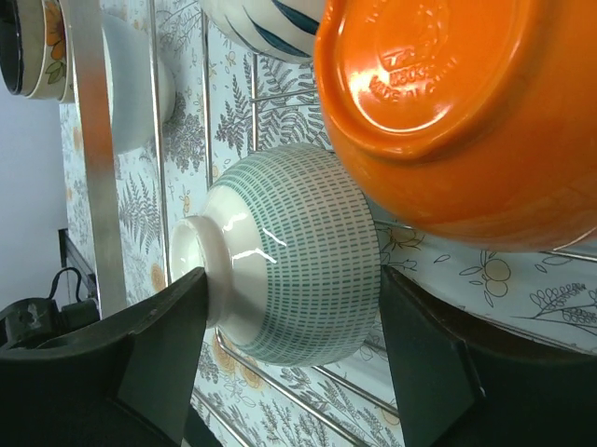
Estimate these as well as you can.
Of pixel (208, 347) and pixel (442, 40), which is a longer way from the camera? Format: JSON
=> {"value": "pixel (208, 347)"}
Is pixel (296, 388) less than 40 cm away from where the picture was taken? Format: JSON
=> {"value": true}
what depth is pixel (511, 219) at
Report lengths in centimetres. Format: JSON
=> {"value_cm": 8.5}
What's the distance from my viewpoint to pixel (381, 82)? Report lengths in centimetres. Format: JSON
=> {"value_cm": 8.7}
